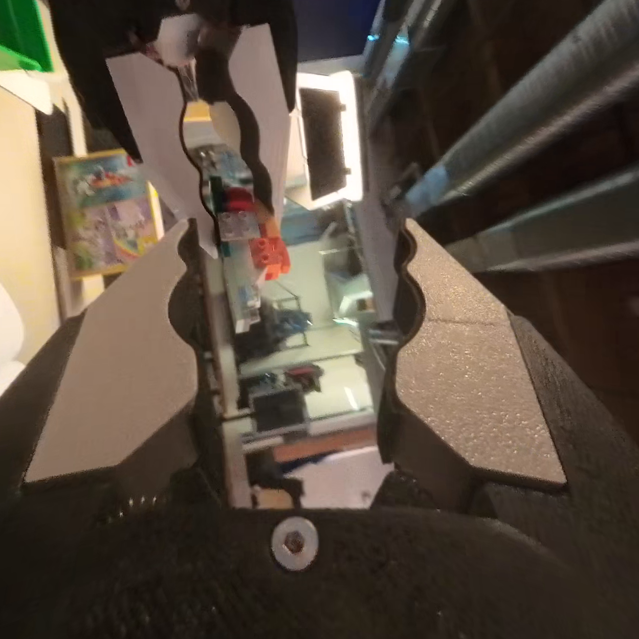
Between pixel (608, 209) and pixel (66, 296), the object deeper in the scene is pixel (608, 209).
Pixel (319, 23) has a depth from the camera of 6 feet.
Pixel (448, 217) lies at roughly 15 feet from the camera.
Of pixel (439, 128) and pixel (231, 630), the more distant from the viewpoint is pixel (439, 128).
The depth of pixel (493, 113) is 9 feet.
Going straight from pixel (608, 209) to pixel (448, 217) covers 9 feet.
